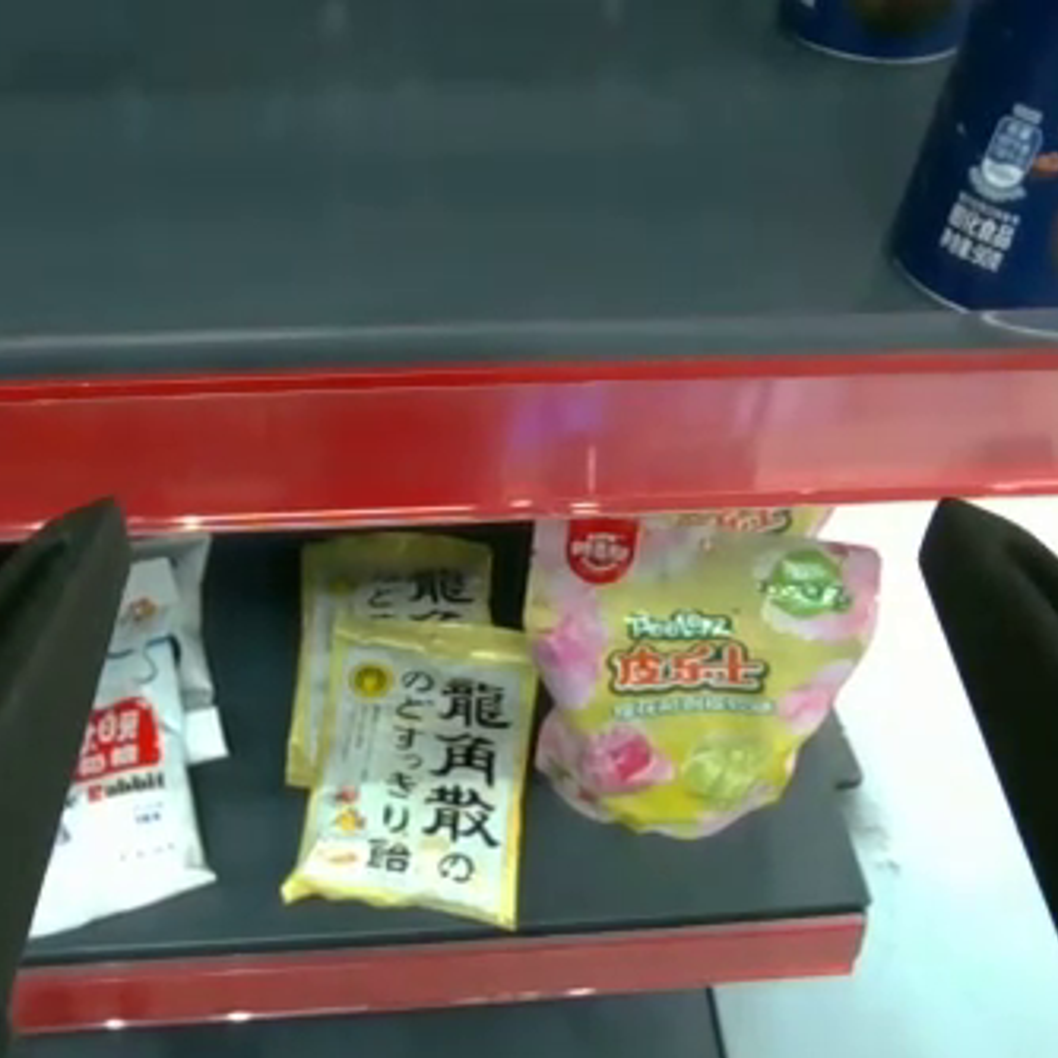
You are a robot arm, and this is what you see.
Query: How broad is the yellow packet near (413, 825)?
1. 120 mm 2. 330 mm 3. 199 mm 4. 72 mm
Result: 1
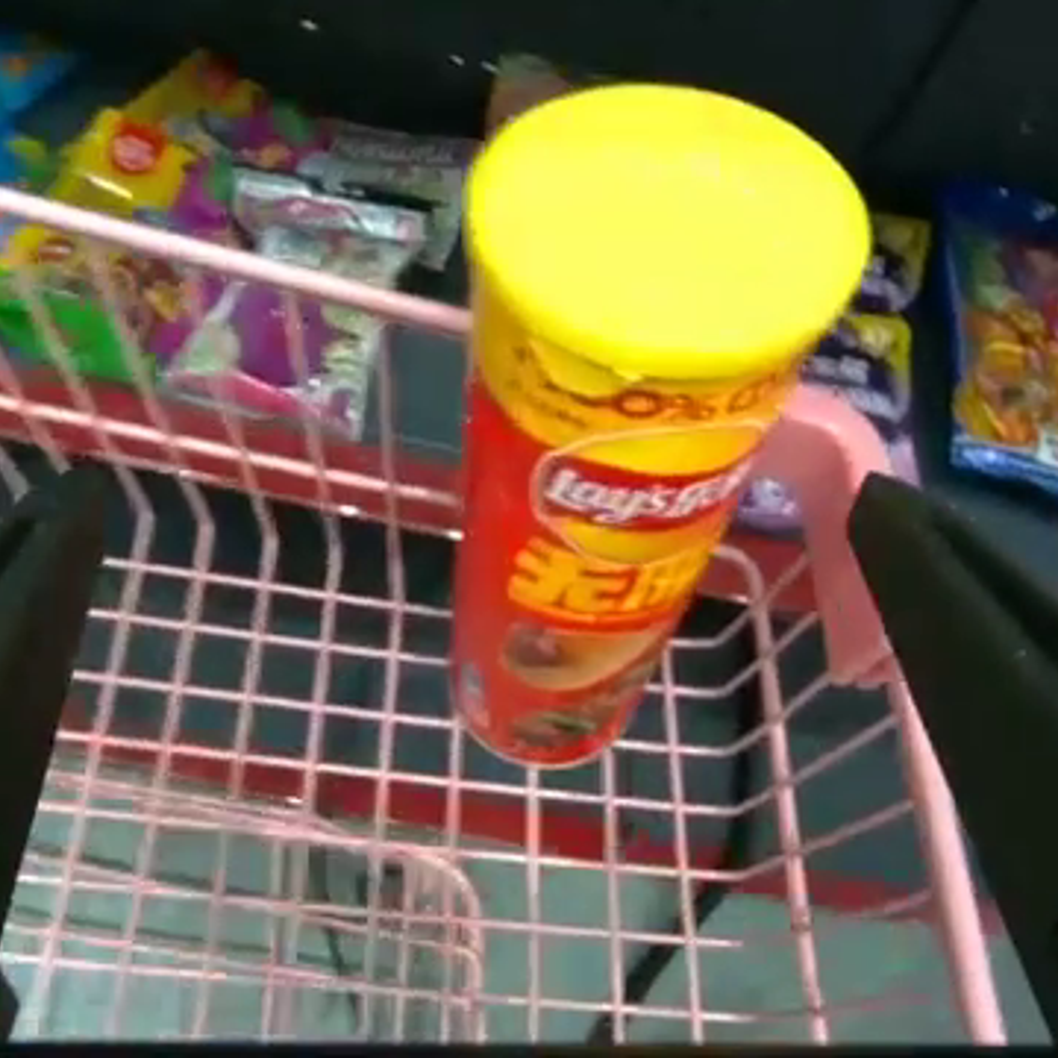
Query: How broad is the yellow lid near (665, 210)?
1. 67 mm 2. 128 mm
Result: 1
